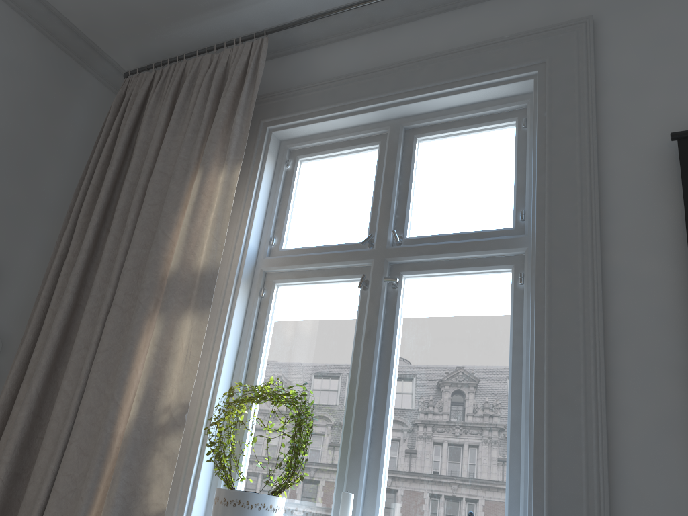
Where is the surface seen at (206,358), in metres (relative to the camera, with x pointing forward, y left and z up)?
(2.11, 0.49, -0.32)

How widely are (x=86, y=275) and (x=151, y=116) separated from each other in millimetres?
720

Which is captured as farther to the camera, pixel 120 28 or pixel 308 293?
pixel 120 28

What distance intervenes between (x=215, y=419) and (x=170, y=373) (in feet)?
0.72

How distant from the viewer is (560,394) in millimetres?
1525

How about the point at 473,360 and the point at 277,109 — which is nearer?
the point at 473,360

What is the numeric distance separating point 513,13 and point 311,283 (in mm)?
1211

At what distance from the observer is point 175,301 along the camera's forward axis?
1973 mm

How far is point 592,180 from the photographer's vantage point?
1.71m

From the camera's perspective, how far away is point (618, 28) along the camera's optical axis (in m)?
1.90

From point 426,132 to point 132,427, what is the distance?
1432mm

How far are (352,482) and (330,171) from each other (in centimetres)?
120

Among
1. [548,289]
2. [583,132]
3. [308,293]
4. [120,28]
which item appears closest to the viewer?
[548,289]

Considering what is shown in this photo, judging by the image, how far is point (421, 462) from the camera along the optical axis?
69.3 inches

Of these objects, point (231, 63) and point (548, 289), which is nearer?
point (548, 289)

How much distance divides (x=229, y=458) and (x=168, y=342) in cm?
46

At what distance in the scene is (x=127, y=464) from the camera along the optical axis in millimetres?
1762

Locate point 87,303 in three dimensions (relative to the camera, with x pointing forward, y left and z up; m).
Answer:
(2.16, 0.93, -0.12)

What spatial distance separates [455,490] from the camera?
169cm

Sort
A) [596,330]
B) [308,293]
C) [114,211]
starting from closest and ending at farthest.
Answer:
[596,330]
[308,293]
[114,211]

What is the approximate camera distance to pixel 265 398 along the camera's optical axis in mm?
1927

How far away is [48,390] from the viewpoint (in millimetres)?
2089

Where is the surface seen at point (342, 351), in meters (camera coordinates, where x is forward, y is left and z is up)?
(2.03, 0.00, -0.28)
